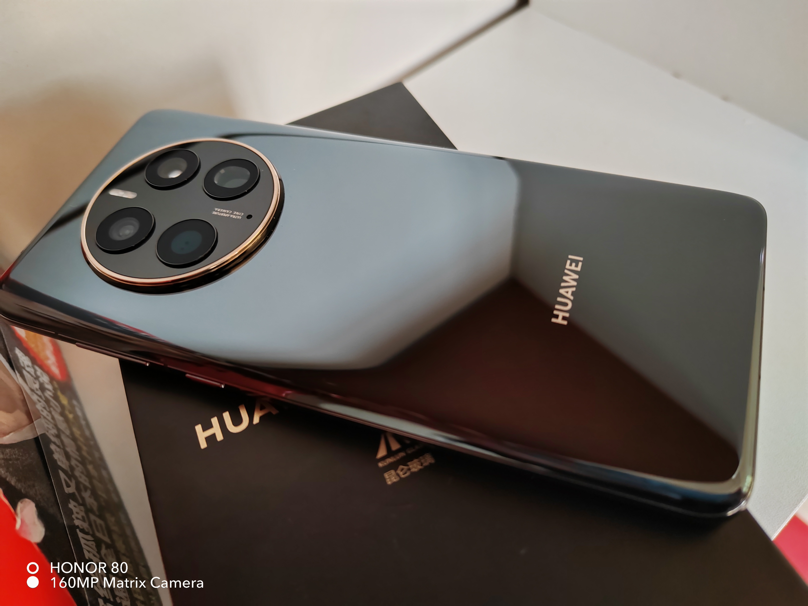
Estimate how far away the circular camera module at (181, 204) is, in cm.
15.0
